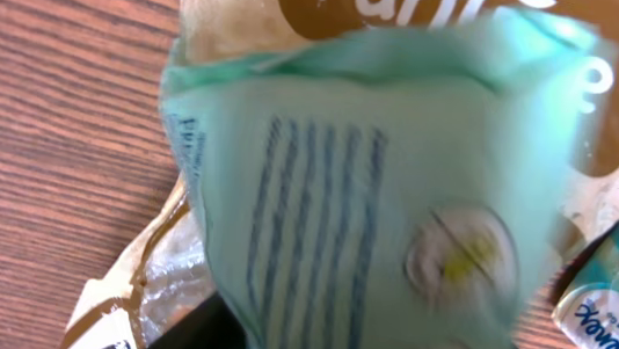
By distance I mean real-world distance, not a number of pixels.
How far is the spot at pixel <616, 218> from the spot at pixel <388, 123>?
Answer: About 99 mm.
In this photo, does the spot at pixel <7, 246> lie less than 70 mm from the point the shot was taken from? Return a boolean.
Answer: False
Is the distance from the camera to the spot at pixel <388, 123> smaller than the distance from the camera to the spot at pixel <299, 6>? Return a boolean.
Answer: True
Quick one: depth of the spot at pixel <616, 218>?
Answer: About 114 mm.
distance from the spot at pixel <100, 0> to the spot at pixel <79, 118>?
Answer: About 39 mm.
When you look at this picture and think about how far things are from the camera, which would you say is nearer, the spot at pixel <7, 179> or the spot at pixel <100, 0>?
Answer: The spot at pixel <100, 0>.
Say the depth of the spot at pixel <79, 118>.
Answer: About 130 mm.
